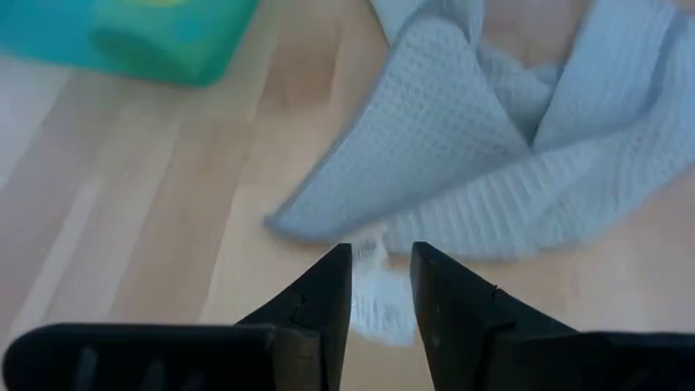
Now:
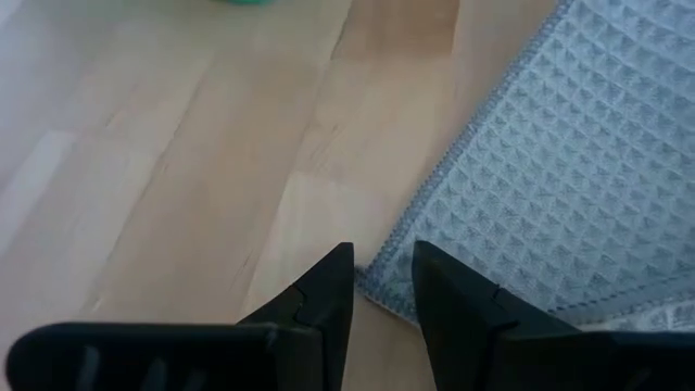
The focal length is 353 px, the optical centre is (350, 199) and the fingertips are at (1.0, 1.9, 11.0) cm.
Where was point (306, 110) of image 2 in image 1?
[242, 148]
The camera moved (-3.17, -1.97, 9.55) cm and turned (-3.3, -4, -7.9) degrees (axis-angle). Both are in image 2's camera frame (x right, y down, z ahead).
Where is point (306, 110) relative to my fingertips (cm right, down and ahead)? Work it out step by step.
Match in image 1: (242, 148)
Lens distortion: small
With the camera's turn undone = (242, 148) rotated by (3.3, 4, 7.9) degrees = (277, 116)
Parallax in x = 277 - 306 = -29 px
Pixels from centre = 277 - 350 = -73 px
Depth = (focal length * move right - pixels from centre * move ahead) / parallax = (353 * (-3.17) - (-73) * 9.55) / (-29) = (-1119.01 - (-697.15)) / (-29) = -421.86 / (-29) = 14.5 cm
Right of the camera = (x - centre x) * depth / focal length = (306 - 350) * 14.5 / 353 = -1.8 cm
Down from the camera = (y - centre y) * depth / focal length = (110 - 199) * 14.5 / 353 = -3.7 cm
From the fingertips = (right, down, depth) - fingertips = (-1.8, -3.7, 14.5) - (1.0, 1.9, 11.0) = (-2.8, -5.6, 3.5) cm
If I closed now, would that point be between the fingertips? no
